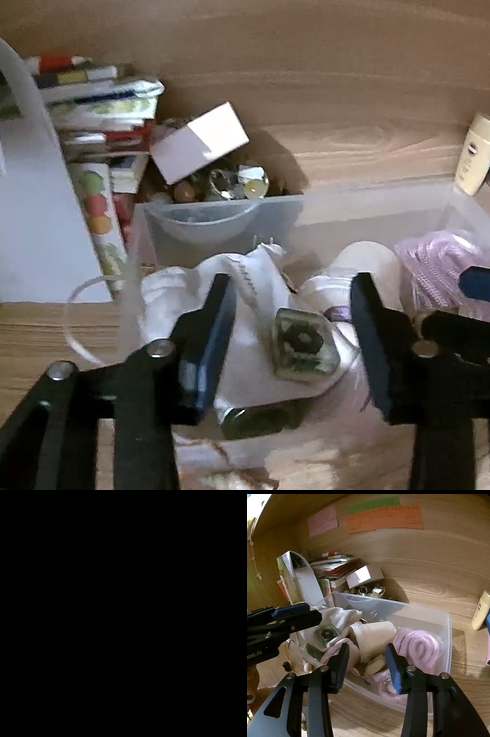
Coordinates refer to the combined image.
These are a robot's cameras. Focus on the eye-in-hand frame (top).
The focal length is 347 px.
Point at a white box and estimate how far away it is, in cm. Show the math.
Pixel: (198, 141)
Edge pixels: (156, 166), (239, 120)
Size in the image = sqrt((239 - 156)^2 + (166 - 120)^2) = 95 px
Physical size ≈ 7.2 cm
Depth = focal length * physical size / size in the image = 347 * 7.2 / 95 = 26.3 cm
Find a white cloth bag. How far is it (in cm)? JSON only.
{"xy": [187, 287], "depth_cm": 15.6}
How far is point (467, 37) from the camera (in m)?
0.329
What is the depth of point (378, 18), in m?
0.299
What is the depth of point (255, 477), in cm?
14.5
